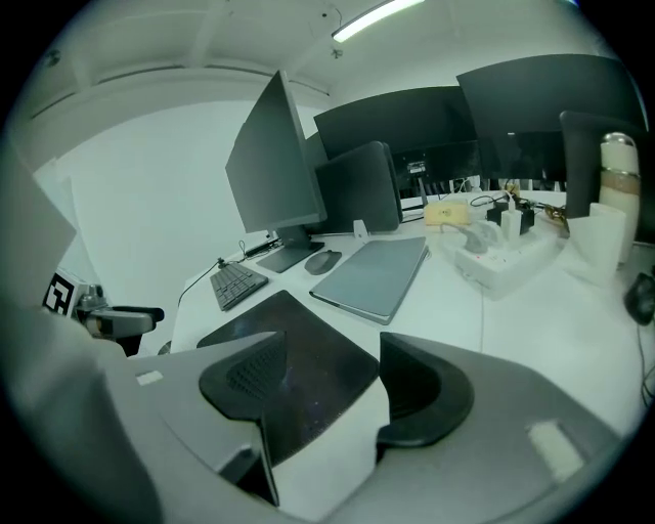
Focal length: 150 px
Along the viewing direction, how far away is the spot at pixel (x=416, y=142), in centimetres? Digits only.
42.0
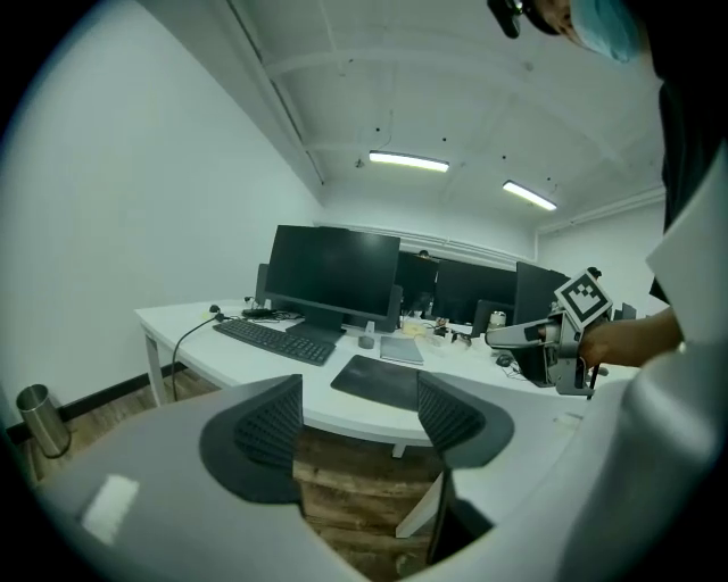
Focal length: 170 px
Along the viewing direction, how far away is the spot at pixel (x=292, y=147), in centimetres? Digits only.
217.4
